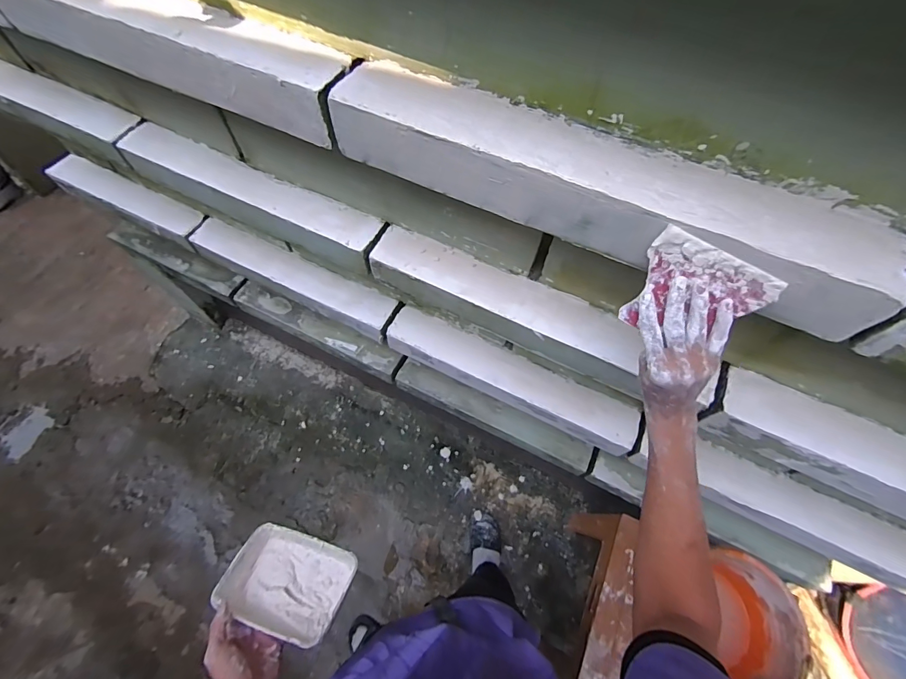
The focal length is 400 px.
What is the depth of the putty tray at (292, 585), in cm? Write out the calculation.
Opposite edges: (232, 559), (339, 607)
Physical size ≈ 15.7 cm
Size in the image = √((339 − 232)² + (607 − 559)²) = 117 px
Depth = focal length × physical size ÷ size in the image = 400 × 15.7 ÷ 117 = 53.7 cm
